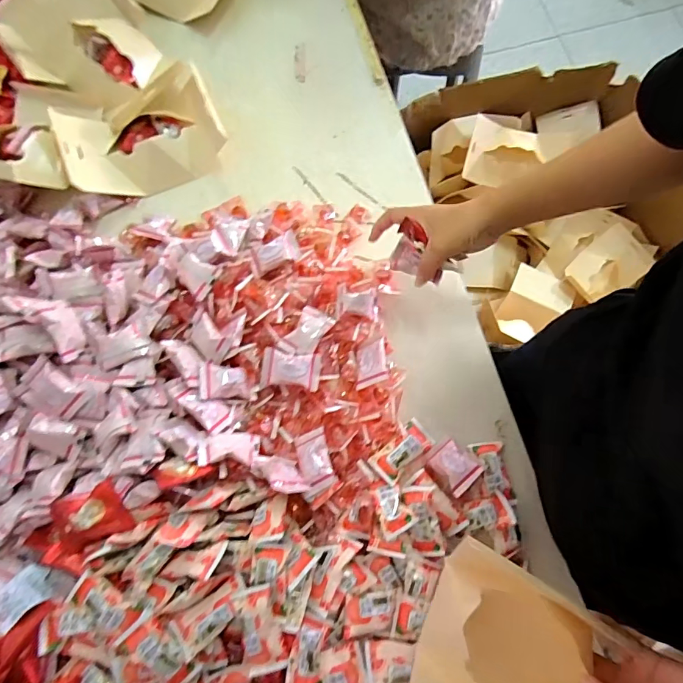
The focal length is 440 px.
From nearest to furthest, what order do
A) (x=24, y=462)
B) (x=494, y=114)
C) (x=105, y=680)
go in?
(x=105, y=680)
(x=24, y=462)
(x=494, y=114)

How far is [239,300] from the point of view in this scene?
1.762ft

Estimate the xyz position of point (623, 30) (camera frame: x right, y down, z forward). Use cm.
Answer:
(103.1, -112.9, 157.7)

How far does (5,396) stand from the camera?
46.4 cm

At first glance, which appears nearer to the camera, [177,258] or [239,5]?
[177,258]

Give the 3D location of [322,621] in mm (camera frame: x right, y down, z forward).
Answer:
(-17, 271, 411)

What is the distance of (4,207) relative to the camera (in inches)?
23.28

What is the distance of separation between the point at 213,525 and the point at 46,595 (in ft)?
0.522

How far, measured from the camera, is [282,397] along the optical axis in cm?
51.6

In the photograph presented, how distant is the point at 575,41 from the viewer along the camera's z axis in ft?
5.221

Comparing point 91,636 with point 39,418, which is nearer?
point 91,636

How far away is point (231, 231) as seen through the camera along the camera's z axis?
0.563m

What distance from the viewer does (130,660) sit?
399 mm

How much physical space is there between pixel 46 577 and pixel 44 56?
67.0 centimetres

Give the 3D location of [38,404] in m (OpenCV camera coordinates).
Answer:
(-0.322, 0.069, 0.483)

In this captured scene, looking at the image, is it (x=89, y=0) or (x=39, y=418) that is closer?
(x=39, y=418)

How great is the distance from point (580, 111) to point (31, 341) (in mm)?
1084

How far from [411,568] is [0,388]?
0.460 meters

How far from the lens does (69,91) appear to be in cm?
65.2

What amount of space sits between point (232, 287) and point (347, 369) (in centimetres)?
16.7

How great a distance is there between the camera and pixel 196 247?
54.4 cm

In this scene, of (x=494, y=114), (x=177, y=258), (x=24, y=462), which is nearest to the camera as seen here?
(x=24, y=462)

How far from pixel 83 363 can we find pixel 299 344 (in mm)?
232
